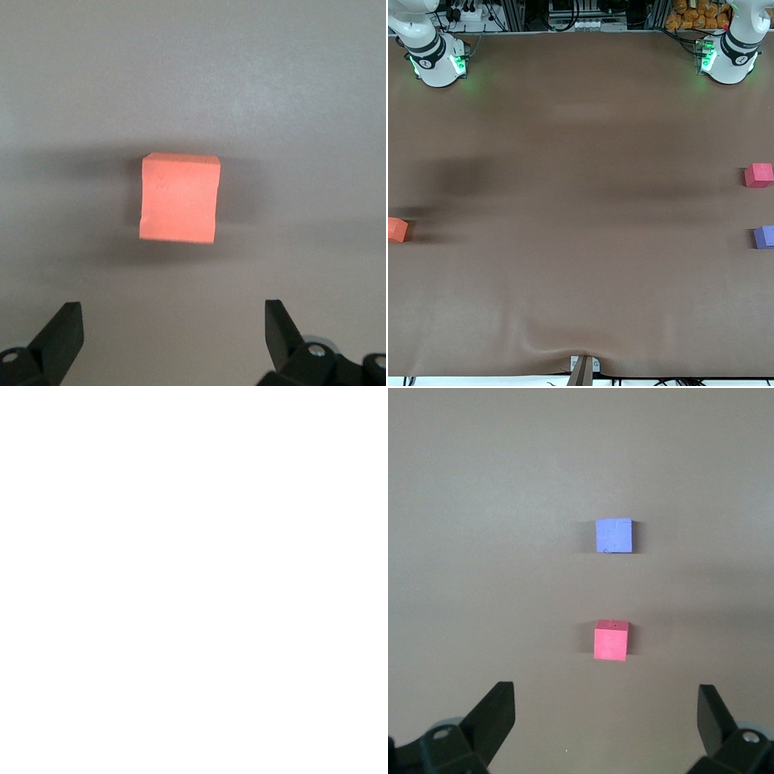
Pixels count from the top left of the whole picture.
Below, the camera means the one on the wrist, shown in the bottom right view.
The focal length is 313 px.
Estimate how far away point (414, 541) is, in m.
0.622
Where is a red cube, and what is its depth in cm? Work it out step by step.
Location: (610, 641)
Edges: (610, 660), (612, 621)
Size in the image = √((612 - 610)² + (660 - 621)²) = 39 px
Real size ≈ 7.5 cm
Depth = focal length · real size / size in the image = 313 · 7.5 / 39 = 60.2 cm
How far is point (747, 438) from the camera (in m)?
0.563
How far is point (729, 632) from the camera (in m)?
0.624
